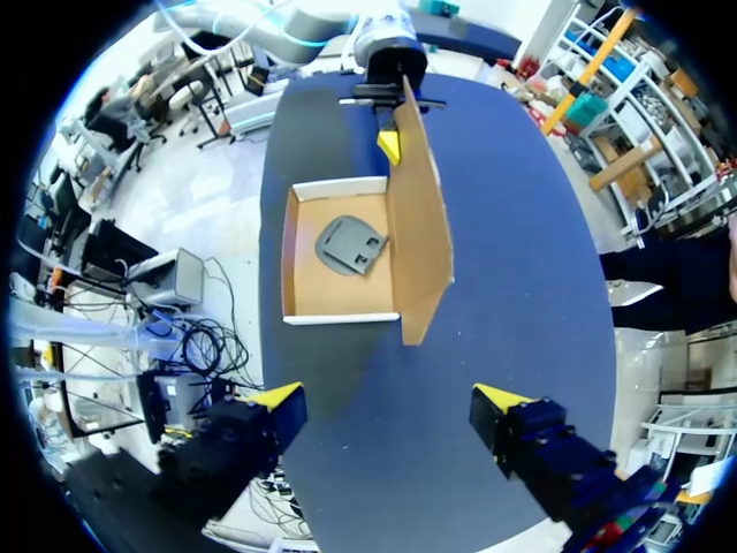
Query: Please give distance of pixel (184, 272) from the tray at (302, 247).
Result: ~87.7 cm
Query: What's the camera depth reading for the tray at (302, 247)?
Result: Roughly 33.2 cm.
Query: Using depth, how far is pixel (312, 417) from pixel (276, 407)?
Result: Looks like 25.6 cm.
